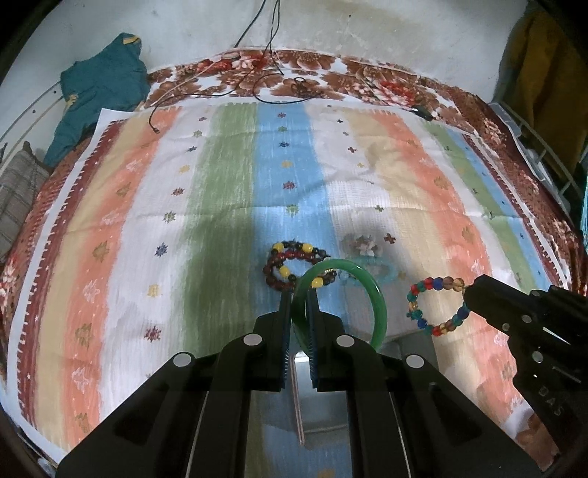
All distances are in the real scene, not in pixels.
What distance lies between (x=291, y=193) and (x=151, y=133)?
0.41 m

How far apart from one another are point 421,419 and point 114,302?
1.121 feet

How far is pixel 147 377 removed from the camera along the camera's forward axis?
0.606ft

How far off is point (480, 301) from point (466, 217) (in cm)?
37.1

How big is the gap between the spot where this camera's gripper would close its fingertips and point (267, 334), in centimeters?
4.6

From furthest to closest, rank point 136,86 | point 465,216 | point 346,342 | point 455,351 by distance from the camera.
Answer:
point 136,86 > point 465,216 > point 455,351 > point 346,342

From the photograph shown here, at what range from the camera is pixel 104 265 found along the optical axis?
0.25 m

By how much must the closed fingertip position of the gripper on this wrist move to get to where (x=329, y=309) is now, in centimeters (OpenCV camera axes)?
(3.9, 4.6, 13.4)

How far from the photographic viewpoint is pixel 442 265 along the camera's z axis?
1.012 feet

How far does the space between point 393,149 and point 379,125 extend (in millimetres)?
115

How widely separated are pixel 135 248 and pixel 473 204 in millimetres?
669

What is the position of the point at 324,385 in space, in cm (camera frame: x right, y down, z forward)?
(0.9, 4.8, 6.5)

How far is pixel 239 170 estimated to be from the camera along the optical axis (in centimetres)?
37.4

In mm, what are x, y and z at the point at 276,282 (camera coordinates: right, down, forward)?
(-27, 49, 275)

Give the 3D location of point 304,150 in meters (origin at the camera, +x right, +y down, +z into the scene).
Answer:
(0.013, -0.181, 0.418)

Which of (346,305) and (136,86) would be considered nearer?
(346,305)

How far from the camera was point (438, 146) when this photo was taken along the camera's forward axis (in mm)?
512

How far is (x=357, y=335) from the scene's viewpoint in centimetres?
24.9

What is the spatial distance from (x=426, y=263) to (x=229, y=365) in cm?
32.7

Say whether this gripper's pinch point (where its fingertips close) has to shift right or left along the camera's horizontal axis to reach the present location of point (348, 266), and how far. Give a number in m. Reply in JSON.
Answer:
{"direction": "right", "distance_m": 0.032}

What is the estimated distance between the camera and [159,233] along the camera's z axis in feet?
0.94

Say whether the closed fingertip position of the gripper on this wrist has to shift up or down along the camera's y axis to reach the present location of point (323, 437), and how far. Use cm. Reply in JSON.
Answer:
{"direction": "down", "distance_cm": 17.5}

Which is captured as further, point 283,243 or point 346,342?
point 283,243

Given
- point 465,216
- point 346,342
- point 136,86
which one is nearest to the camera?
point 346,342

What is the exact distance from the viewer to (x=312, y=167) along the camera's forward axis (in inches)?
15.41

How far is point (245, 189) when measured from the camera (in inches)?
13.82

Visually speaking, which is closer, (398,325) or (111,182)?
(398,325)
